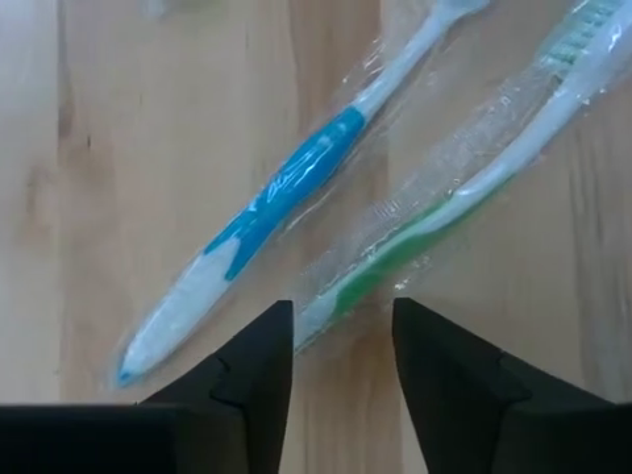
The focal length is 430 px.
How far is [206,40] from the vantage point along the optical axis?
14.2 cm

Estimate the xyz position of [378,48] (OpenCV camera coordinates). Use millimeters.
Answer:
(18, -53, 120)

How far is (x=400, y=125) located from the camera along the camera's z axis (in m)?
0.118

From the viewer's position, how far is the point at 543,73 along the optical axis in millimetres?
105

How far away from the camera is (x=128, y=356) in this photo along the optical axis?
0.140 meters

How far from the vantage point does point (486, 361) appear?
0.234 ft

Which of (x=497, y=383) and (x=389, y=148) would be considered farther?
(x=389, y=148)

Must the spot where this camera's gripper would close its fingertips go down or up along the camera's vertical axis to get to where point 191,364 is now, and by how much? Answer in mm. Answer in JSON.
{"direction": "down", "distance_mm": 22}

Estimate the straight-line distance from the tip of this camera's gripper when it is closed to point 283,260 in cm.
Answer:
3.0

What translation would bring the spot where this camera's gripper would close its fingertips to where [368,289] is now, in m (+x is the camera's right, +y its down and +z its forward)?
(0.006, -0.006, 0.010)

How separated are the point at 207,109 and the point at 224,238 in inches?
1.79

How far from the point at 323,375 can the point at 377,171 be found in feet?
0.199

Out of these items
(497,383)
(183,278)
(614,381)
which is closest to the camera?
(497,383)

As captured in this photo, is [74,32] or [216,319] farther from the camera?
[74,32]

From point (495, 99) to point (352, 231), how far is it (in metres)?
0.050

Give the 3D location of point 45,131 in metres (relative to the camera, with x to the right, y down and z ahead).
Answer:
(-0.109, -0.043, 0.169)

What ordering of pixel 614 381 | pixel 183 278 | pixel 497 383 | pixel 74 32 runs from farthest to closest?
pixel 74 32 > pixel 183 278 > pixel 614 381 > pixel 497 383

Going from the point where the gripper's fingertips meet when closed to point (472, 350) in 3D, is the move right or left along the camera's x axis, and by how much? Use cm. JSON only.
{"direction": "right", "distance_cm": 2.0}

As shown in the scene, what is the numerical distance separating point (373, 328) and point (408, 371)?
2.6 centimetres

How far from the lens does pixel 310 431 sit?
4.92 inches

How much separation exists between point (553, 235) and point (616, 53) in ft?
0.145

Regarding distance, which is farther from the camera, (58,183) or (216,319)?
(58,183)

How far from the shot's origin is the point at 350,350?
4.78 inches

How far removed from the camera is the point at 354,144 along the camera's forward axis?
12.2 cm

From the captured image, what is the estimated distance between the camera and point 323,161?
11.9 cm

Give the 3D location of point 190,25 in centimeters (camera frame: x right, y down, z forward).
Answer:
(-4.3, -7.2, 14.5)

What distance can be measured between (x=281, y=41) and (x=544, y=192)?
8.7 centimetres
